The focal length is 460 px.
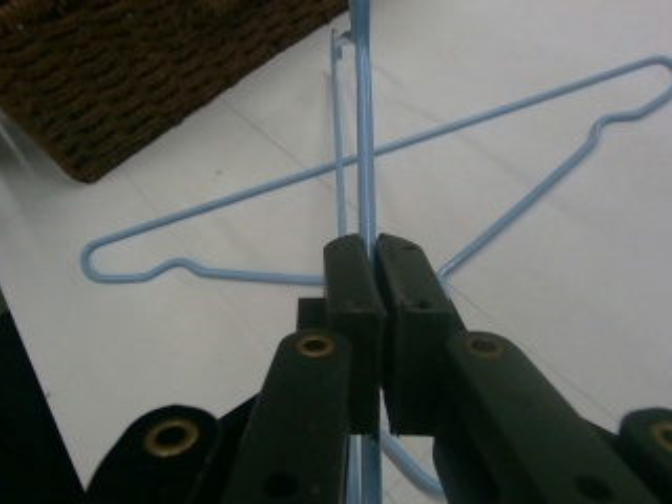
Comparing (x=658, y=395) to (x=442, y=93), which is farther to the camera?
(x=442, y=93)

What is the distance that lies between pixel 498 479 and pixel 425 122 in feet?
0.906

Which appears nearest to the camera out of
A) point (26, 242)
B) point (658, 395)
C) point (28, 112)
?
point (658, 395)

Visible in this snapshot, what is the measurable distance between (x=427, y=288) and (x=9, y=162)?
39.1 centimetres

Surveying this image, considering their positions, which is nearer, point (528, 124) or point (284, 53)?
point (528, 124)

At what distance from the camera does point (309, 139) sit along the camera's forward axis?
312mm

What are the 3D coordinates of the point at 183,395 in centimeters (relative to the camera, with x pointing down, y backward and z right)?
(7.4, -23.2, -7.8)

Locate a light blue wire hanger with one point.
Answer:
[360, 127]

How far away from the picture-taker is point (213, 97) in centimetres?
34.8

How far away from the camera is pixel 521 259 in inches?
9.43

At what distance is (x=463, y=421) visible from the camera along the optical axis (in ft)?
0.222

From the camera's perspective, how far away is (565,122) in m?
0.282

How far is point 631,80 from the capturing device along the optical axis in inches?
11.45

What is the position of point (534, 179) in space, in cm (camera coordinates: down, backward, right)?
(-4.2, -26.4, 11.4)

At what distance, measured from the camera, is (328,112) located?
0.323m

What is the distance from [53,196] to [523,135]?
0.325 meters

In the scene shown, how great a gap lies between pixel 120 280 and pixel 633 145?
31.2 cm

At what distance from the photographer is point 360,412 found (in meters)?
0.079
